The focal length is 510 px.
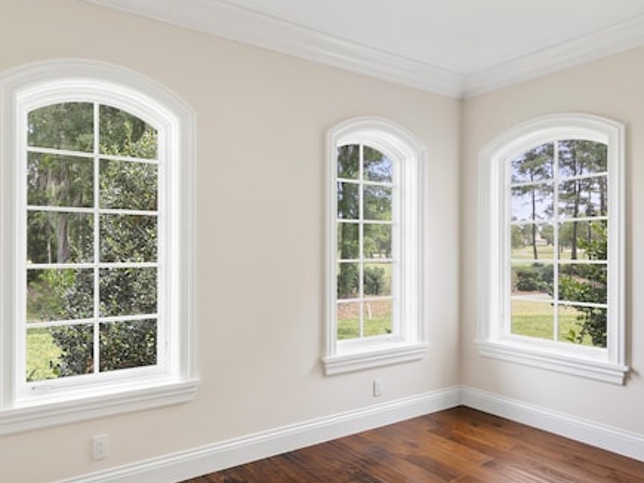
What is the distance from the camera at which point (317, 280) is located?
11.6ft

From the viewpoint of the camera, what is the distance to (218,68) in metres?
3.02

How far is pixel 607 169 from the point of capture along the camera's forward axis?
12.1 ft

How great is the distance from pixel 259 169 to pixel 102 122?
98 centimetres

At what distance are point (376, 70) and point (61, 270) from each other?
2.62m

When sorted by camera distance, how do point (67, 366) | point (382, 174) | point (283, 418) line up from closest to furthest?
point (67, 366) < point (283, 418) < point (382, 174)

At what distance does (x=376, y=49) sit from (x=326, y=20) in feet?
2.06

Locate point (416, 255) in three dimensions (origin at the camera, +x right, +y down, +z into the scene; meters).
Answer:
(0.74, 0.11, 4.21)

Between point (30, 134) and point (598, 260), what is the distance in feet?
12.3

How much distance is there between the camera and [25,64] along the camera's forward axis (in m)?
2.34

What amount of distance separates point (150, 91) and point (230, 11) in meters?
0.71

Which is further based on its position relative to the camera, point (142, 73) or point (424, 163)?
point (424, 163)

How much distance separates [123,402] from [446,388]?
278cm

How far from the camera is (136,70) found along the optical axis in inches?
107

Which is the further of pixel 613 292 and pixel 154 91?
pixel 613 292

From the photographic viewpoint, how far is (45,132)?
2.53m

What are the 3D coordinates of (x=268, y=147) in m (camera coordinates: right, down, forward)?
(-0.35, -0.61, 3.25)

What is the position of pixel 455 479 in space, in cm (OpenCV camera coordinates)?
(76, 138, 310)

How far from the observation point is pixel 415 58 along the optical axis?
3.93 m

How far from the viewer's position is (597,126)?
3.68m

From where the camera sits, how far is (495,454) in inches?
138

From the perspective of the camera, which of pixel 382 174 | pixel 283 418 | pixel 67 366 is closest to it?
pixel 67 366
